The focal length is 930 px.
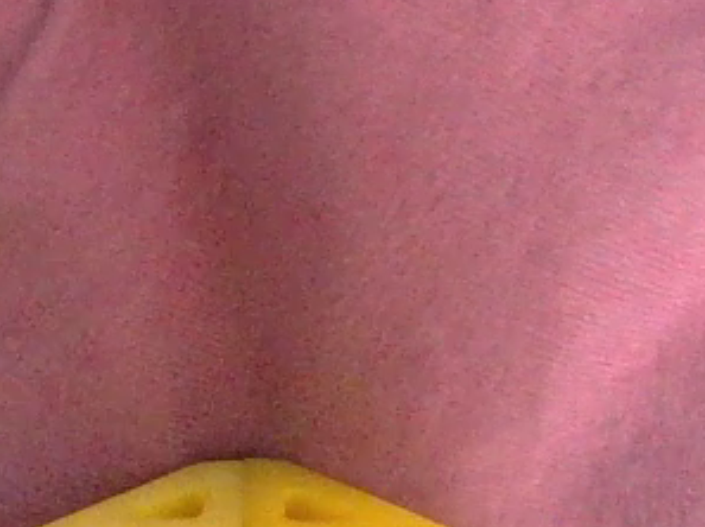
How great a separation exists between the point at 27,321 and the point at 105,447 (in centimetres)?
1.4

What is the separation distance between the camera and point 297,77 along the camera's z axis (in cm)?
8.7

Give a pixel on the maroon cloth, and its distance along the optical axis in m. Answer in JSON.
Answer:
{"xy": [407, 72], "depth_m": 0.090}

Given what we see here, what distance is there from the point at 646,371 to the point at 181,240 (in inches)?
1.95

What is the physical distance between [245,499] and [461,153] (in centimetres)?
3.8

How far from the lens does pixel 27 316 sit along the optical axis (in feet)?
0.270

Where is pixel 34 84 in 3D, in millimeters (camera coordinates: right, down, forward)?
(-29, -16, 81)

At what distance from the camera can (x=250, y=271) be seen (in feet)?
0.294

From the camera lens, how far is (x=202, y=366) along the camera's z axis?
0.293 feet

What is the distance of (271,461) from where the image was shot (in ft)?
0.298

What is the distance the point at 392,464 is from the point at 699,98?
0.050 m

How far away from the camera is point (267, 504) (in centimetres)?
8.2

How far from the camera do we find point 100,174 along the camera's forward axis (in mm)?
84

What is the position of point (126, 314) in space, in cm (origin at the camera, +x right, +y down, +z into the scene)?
(-2.1, 0.5, 8.6)

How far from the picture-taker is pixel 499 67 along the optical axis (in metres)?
0.093
